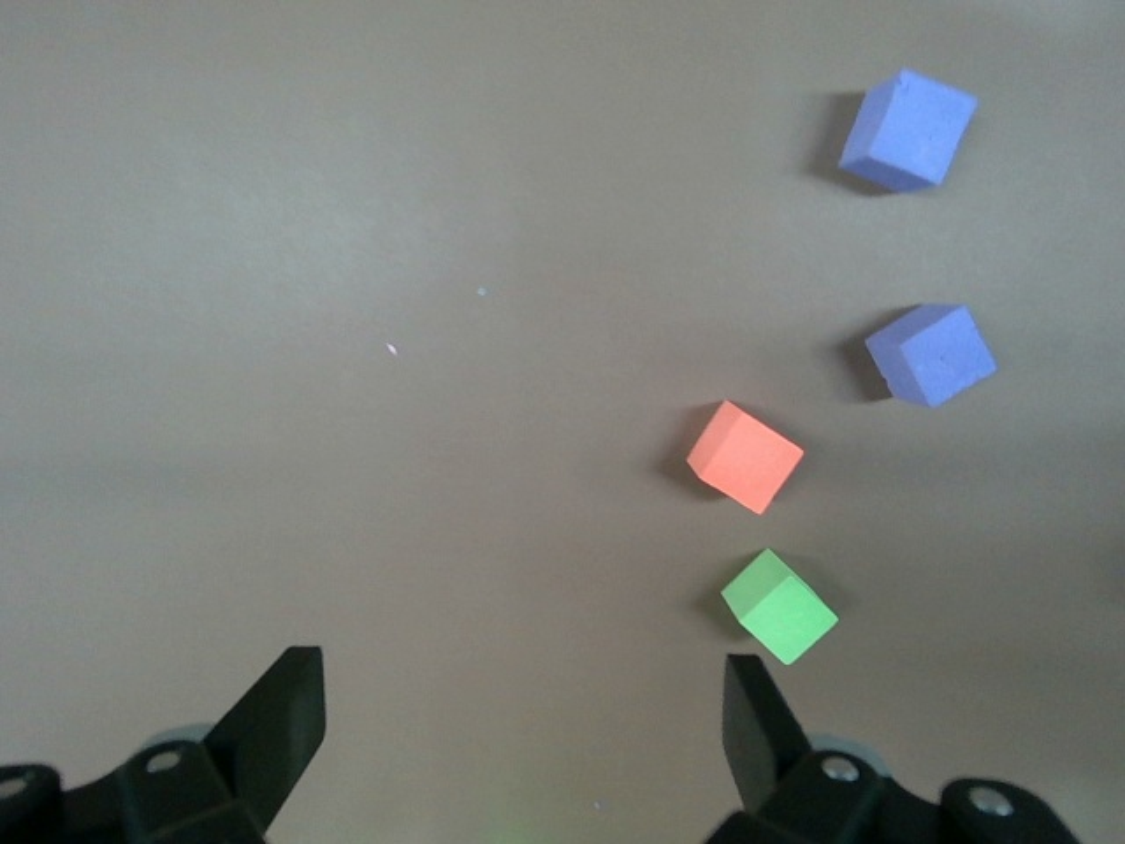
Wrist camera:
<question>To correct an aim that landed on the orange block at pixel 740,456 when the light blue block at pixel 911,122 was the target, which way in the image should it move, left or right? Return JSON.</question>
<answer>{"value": "right"}</answer>
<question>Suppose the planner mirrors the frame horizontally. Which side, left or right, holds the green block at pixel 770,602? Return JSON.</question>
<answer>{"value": "left"}</answer>
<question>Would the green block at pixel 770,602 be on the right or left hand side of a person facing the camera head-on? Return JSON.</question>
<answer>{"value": "left"}</answer>
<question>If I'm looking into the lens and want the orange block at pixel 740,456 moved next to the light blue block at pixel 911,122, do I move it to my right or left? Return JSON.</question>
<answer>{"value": "left"}</answer>
